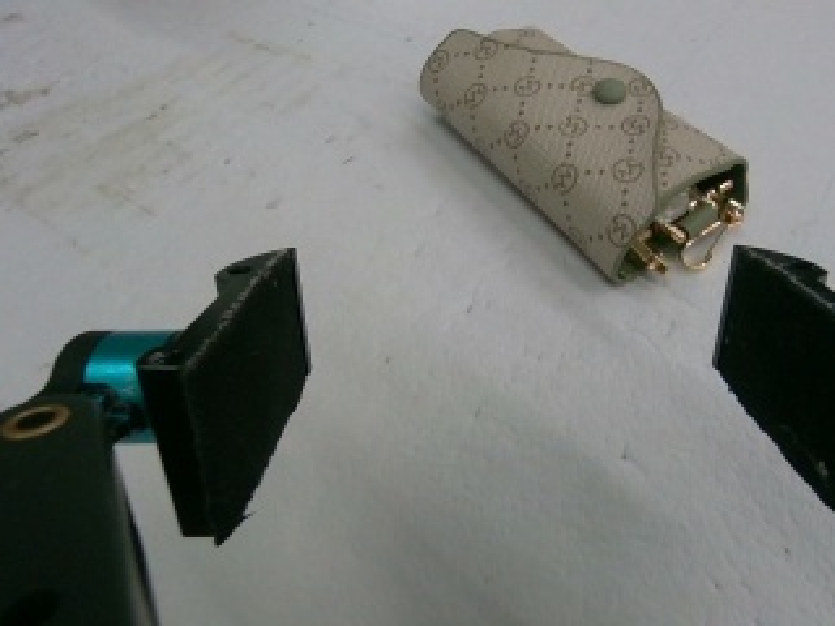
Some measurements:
Operator: More than 2cm wide: is that true of the beige patterned key pouch at 637,186?
Robot: yes
Operator: How long do you think the beige patterned key pouch at 637,186 is? Reply in plain English.
Robot: Taking its longest dimension, the beige patterned key pouch at 637,186 measures about 10.5cm.
Operator: distance camera the beige patterned key pouch at 637,186
Reply in plain English.
Robot: The beige patterned key pouch at 637,186 sits 15.5cm from the camera.
